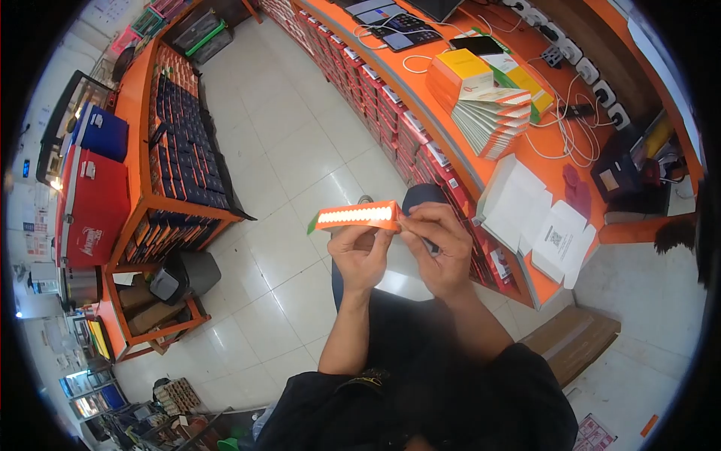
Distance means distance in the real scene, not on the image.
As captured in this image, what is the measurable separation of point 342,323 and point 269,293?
118.3 cm

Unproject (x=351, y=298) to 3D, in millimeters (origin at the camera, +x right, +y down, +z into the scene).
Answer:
(-13, 96, 323)

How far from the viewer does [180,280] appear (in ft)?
3.303

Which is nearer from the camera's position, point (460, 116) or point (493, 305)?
point (460, 116)

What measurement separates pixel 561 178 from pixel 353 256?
56.4 centimetres

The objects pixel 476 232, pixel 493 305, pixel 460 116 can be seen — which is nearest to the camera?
pixel 460 116

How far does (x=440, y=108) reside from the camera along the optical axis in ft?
1.467

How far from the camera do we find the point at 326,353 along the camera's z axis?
361 mm

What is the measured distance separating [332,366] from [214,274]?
4.774 feet

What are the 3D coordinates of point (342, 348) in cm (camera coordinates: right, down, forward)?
(-3.0, 19.1, 34.4)

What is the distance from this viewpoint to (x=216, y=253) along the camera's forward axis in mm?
1412

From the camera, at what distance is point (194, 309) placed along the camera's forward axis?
1.276 m

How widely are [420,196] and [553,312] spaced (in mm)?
1345

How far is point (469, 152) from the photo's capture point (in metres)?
0.443

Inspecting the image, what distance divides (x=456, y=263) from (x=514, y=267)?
0.328 m

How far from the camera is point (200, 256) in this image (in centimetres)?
138.2

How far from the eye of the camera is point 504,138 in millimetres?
340

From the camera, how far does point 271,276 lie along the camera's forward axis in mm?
1317

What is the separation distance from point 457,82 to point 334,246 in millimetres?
378

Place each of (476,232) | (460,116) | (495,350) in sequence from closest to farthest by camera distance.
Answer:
(495,350)
(460,116)
(476,232)

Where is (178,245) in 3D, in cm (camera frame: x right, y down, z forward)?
(-112.5, 8.2, 109.5)

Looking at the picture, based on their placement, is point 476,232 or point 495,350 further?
point 476,232
